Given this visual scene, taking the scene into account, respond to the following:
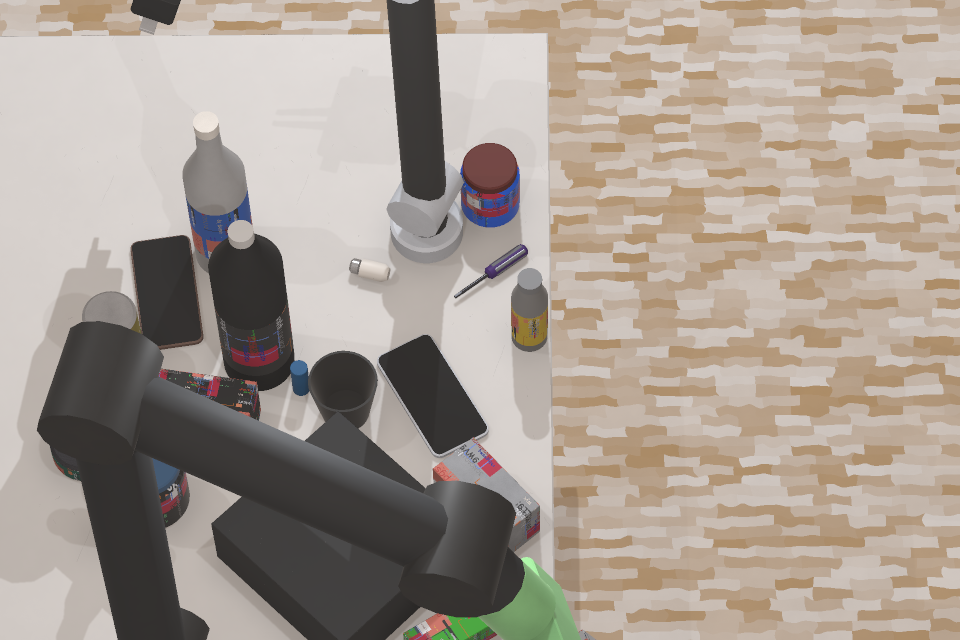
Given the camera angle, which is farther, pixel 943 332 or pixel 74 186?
pixel 943 332

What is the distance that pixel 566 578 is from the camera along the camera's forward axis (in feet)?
15.26

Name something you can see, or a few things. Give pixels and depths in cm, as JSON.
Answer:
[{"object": "phone", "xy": [432, 395], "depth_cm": 399.5}, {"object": "plug", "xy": [370, 269], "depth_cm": 406.7}]

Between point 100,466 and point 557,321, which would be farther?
point 557,321

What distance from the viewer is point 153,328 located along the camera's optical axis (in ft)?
13.27

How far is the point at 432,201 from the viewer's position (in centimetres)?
400.1

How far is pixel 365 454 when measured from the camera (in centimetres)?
386.3

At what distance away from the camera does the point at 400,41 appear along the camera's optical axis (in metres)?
3.71

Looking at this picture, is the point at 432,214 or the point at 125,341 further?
the point at 432,214

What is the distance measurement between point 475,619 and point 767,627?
35.51 inches

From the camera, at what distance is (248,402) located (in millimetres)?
3916

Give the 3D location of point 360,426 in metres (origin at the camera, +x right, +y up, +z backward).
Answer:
(-0.146, -0.130, -3.982)

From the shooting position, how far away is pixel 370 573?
3.79 m

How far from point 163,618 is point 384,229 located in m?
0.76

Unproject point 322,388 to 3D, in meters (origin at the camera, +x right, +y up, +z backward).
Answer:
(-0.192, -0.084, -3.977)

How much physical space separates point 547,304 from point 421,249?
0.654 feet

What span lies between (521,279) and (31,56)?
77.7 centimetres

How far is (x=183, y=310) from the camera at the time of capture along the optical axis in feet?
13.31
